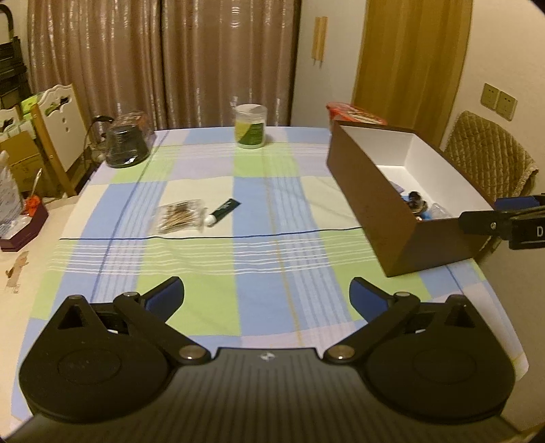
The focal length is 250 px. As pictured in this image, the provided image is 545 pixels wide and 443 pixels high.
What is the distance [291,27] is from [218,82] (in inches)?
22.63

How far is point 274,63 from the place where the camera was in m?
1.342

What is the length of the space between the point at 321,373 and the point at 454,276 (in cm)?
44.4

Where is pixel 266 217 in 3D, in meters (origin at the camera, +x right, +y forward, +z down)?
(-0.001, 0.450, -0.001)

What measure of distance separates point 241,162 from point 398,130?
0.403 meters

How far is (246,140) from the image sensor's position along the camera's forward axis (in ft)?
2.052

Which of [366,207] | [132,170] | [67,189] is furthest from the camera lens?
[67,189]

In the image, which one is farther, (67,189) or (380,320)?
(67,189)

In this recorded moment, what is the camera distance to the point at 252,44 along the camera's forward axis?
1.254 metres

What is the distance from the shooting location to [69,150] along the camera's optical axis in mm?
915

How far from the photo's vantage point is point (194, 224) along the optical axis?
421mm

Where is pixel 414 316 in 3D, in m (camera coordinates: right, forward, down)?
(0.055, 0.078, 0.037)

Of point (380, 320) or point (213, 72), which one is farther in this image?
point (213, 72)

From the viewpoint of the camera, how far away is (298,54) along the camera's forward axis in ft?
4.171

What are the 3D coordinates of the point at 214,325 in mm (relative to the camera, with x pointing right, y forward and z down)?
(-66, 291, 134)

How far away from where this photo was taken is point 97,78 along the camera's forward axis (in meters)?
1.164

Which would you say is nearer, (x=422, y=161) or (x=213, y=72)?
(x=422, y=161)

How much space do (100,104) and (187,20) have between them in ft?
2.518

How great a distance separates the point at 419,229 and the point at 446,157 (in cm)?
31.1

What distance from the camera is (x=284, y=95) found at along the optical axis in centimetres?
148.1

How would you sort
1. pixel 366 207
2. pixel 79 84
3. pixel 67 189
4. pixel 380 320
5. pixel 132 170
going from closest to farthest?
pixel 380 320 → pixel 366 207 → pixel 132 170 → pixel 67 189 → pixel 79 84

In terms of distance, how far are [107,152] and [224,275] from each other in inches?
18.09

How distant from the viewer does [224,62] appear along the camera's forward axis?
133.8 cm
